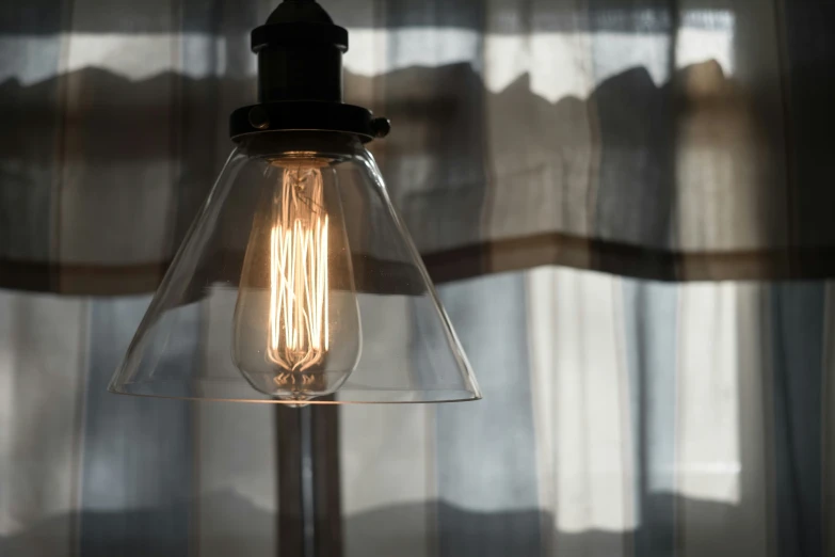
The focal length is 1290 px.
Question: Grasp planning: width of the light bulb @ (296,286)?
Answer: about 5.7 cm

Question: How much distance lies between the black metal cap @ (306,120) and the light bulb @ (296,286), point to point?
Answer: about 8.4 cm

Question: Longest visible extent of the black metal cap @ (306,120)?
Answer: about 8.1 cm

